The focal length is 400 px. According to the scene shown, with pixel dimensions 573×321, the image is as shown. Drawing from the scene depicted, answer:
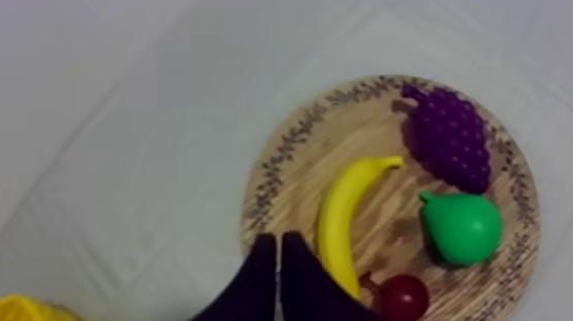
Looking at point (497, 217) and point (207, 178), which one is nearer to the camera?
point (497, 217)

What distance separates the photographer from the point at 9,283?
0.445 metres

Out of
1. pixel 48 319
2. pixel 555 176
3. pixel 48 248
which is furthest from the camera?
pixel 48 248

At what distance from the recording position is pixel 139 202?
0.449 metres

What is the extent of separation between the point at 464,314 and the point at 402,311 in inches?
3.14

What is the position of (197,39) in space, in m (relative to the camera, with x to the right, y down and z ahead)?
(-0.119, -0.164, 0.510)

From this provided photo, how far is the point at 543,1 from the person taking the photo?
18.13 inches

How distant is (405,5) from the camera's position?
0.490 m

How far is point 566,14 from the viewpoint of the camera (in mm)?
448

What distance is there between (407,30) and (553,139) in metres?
0.231

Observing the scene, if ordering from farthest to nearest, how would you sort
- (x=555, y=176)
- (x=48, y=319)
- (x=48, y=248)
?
(x=48, y=248) → (x=555, y=176) → (x=48, y=319)

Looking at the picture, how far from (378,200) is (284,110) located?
15.0cm

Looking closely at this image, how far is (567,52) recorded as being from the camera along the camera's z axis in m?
0.430

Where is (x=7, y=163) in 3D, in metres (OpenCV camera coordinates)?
(-0.364, 0.001, 0.425)

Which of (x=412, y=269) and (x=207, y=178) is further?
(x=207, y=178)

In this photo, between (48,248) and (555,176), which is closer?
(555,176)

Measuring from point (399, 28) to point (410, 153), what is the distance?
0.172m

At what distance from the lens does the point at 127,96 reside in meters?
0.496

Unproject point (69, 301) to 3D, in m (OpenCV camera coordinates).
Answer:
(-0.275, 0.178, 0.426)

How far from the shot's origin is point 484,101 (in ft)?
1.410

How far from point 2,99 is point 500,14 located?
0.649 meters

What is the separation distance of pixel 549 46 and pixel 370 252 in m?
0.374

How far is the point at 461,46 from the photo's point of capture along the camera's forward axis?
0.458 m
